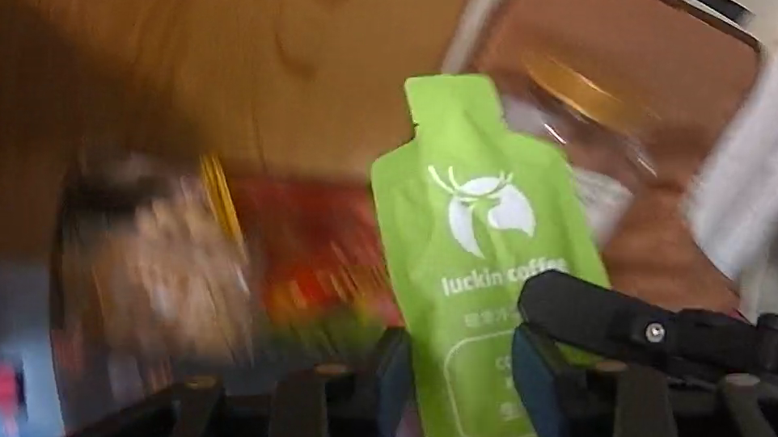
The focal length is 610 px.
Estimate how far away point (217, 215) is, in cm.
27.4
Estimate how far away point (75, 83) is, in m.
0.277
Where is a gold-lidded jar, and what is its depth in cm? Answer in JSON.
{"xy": [561, 98], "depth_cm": 35.2}
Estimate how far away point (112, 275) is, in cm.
21.3
